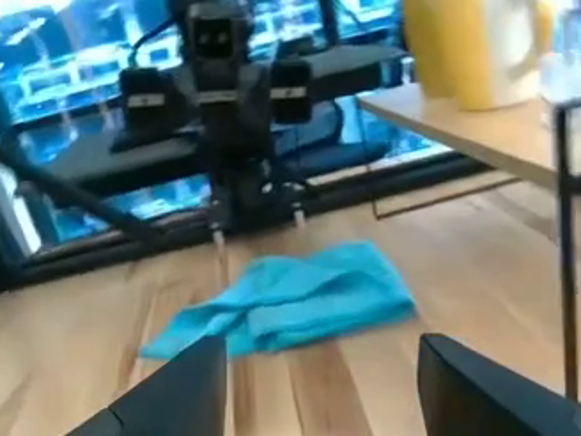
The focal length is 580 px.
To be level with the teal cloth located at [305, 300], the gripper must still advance thirty-seven centimetres.
